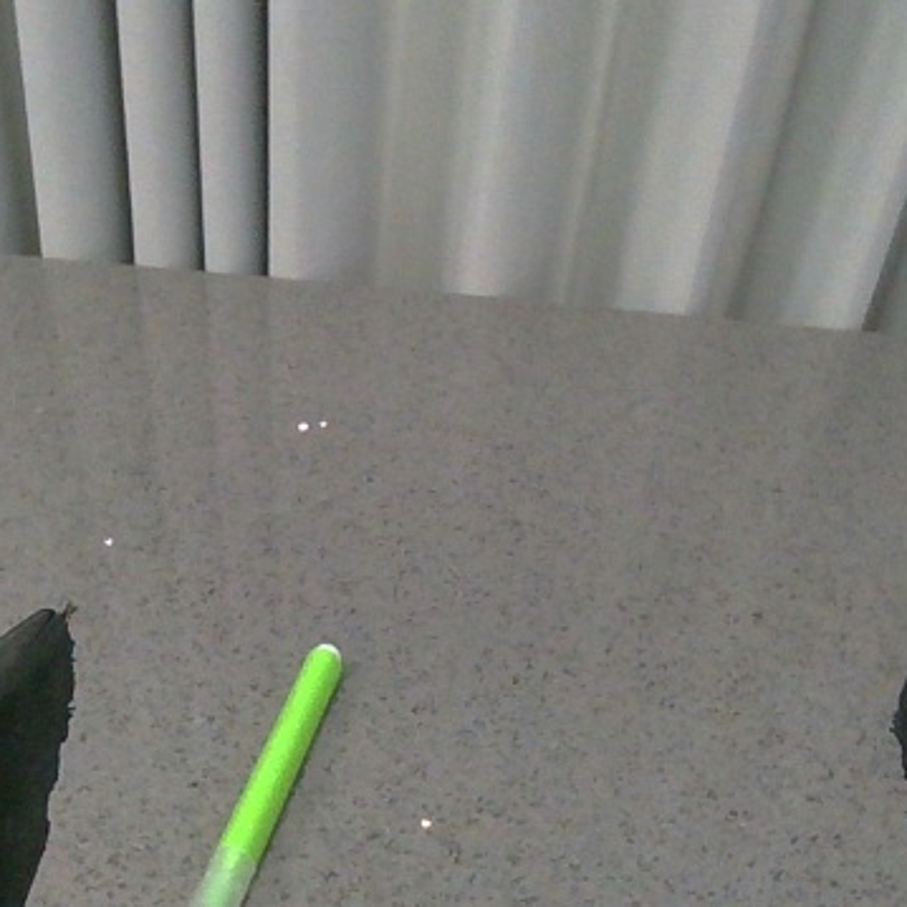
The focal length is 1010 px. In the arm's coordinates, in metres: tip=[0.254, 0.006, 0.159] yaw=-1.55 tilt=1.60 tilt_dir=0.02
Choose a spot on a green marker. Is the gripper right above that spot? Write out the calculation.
Green marker: pixel (248, 829)
Going straight down, the gripper lands: below the picture
Gap right in the picture ≈ -0.050 m
Gap up in the picture ≈ 0.156 m
Picture right, in the arm's axes = (cos(yaw), sin(yaw)) = (cos(-1.55), sin(-1.55)) = (0.021, -1.000)
Picture up, in the arm's axes = (-sin(yaw), cos(yaw)) = (1.000, 0.021)
Move = gap right · picture right + gap up · picture up = -0.050 · (0.021, -1.000) + 0.156 · (1.000, 0.021) = (0.155, 0.053) m
New position = tip + move = (0.254, 0.006) + (0.155, 0.053) = (0.409, 0.059) m
Distance to move = √(0.155² + 0.053²) = 0.164 m
Lined up (within 0.02 m)? 0.164 ≥ 0.02, so no
